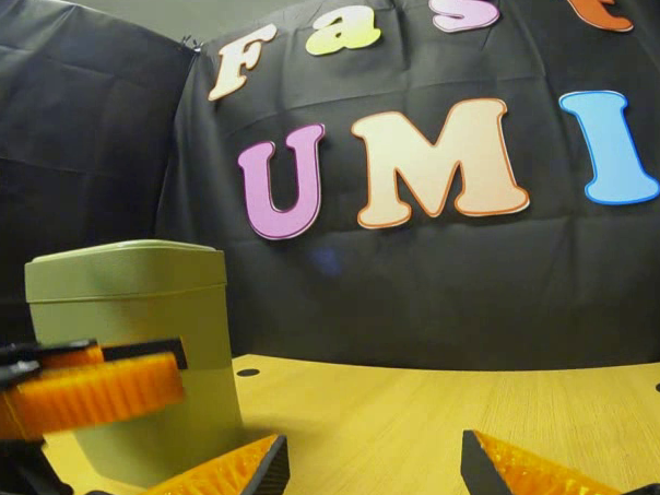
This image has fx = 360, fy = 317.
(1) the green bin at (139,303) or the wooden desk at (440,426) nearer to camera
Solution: green bin
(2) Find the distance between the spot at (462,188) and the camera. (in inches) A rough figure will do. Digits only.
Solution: 26
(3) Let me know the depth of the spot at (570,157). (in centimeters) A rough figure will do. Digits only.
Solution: 54
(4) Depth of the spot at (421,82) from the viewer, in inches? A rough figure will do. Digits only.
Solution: 29
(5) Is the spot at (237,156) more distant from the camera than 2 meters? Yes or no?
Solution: no
